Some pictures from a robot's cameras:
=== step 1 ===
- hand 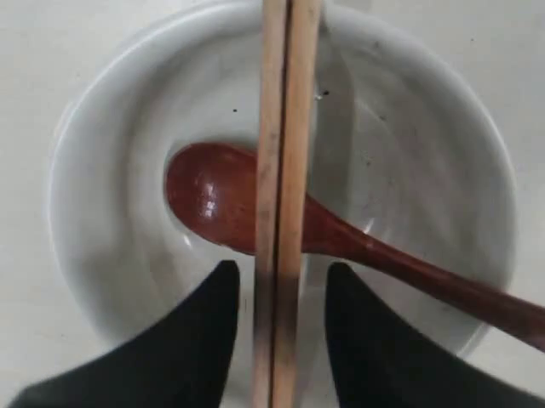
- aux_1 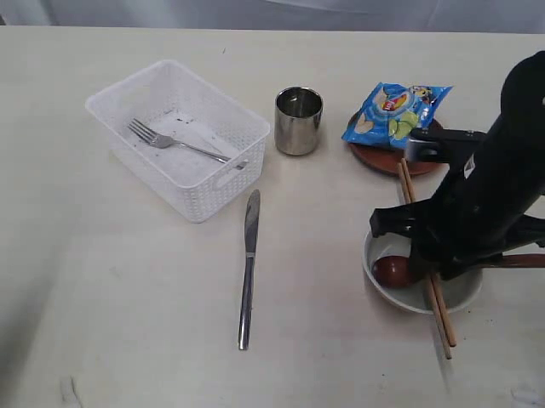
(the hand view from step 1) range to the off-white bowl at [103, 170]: 0.134 meters.
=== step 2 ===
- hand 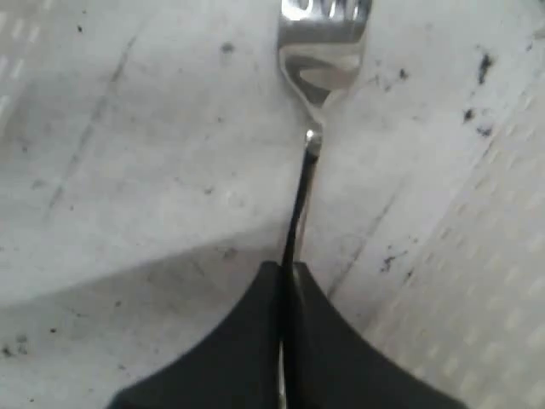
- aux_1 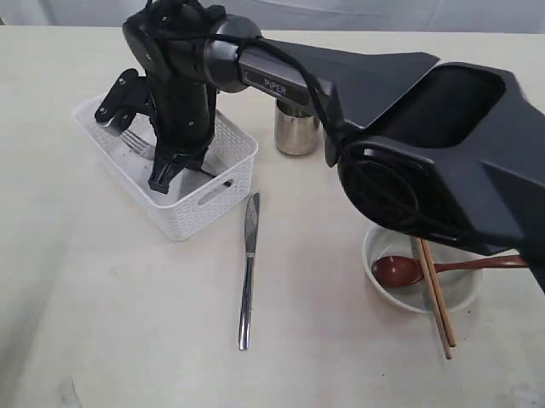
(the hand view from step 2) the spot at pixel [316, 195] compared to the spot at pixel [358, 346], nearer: The spot at pixel [358, 346].
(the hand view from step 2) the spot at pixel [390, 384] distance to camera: 0.061 meters.
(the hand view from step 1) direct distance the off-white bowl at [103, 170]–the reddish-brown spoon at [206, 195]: 0.033 meters.
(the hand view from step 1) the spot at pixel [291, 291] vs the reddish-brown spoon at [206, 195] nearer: The spot at pixel [291, 291].
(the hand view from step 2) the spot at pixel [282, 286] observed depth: 0.101 meters.
